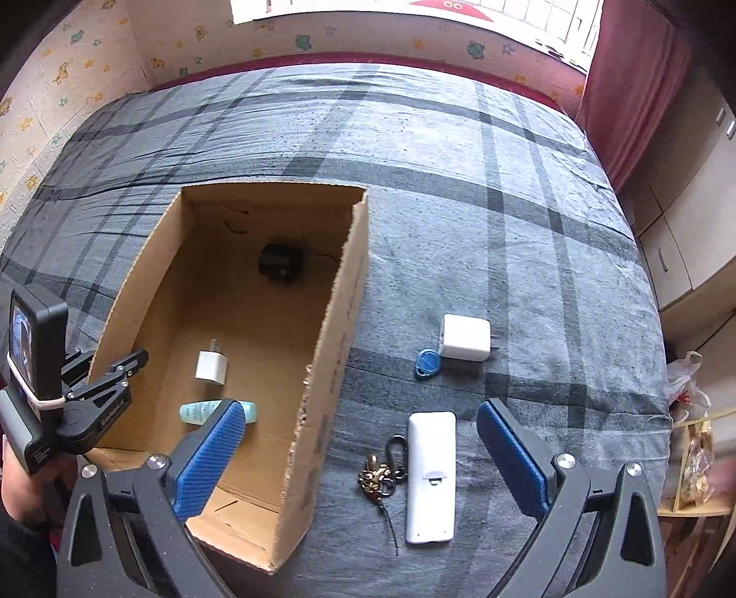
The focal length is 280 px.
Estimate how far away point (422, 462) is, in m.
0.235
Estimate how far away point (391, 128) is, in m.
0.455
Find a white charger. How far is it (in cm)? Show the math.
Location: (463, 337)
Endpoints: (462, 359), (468, 316)
Apparent size = √((468 − 462)² + (359 − 316)²) = 43 px
True size ≈ 4.5 cm
Depth = focal length × true size / apparent size = 280 × 4.5 / 43 = 29.3 cm
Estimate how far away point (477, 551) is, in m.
0.200
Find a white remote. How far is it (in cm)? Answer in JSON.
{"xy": [430, 497], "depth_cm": 22.1}
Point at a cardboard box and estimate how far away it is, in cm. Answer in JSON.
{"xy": [195, 287], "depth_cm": 31.8}
